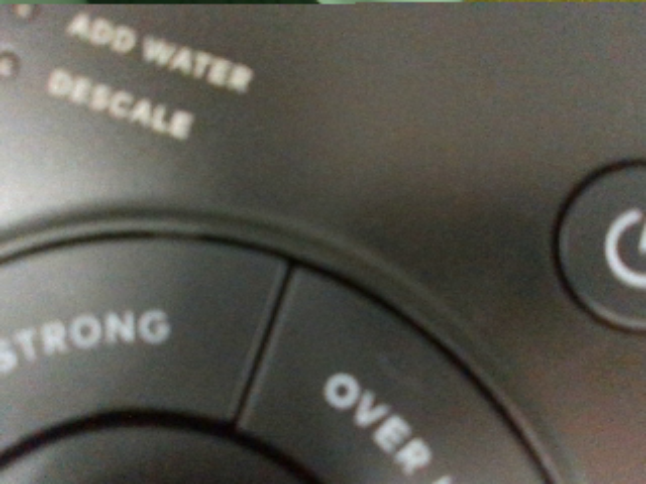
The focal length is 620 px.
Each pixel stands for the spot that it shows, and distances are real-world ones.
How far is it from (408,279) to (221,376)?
16mm

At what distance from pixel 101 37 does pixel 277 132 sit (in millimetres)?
16

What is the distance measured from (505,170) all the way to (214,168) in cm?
2.2

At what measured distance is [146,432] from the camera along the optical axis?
0.046m

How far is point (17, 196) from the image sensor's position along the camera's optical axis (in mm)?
48

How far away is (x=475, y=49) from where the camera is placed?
0.047 m

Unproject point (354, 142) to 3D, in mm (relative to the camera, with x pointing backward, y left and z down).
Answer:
(-47, -2, -8)

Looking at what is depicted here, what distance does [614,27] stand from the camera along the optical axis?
0.046 metres

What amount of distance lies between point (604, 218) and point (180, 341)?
3.2 cm

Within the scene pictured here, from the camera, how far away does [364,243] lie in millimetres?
46

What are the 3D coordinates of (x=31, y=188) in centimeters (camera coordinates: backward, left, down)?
(-4.8, 2.3, -0.4)

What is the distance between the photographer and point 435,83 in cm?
4.7

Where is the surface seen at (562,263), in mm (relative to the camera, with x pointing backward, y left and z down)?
(-45, -17, 2)

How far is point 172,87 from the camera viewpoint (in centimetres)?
4.8

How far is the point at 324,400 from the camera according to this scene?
0.147 ft

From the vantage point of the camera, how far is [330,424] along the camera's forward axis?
4.5 cm

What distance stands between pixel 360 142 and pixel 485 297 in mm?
15

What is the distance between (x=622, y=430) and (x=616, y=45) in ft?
0.092
